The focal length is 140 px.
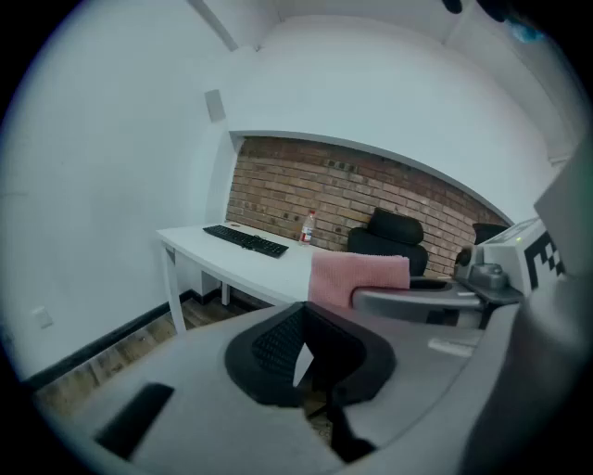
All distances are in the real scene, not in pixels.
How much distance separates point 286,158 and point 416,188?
0.909m

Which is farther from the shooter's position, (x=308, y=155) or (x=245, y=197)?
(x=245, y=197)

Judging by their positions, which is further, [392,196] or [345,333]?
[392,196]

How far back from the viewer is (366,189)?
2.694 feet

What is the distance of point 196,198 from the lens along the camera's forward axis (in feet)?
2.856

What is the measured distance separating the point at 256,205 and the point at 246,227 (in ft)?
0.586

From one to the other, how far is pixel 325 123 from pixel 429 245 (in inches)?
41.05

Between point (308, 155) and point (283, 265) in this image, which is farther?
point (308, 155)

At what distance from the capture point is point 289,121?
708mm

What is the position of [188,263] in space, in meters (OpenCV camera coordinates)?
(-0.931, 0.238, 0.971)

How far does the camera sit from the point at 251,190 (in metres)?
0.984

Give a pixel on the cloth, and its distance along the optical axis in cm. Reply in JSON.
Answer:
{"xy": [357, 276], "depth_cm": 11.6}

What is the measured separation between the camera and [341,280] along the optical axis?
0.395 ft

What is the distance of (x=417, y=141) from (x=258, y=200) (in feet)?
3.584

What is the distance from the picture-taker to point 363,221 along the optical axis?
33.50 inches

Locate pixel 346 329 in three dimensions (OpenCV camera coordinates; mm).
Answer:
(25, 51, 65)

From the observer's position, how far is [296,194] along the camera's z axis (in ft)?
3.019

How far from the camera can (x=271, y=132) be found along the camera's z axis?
0.770 meters
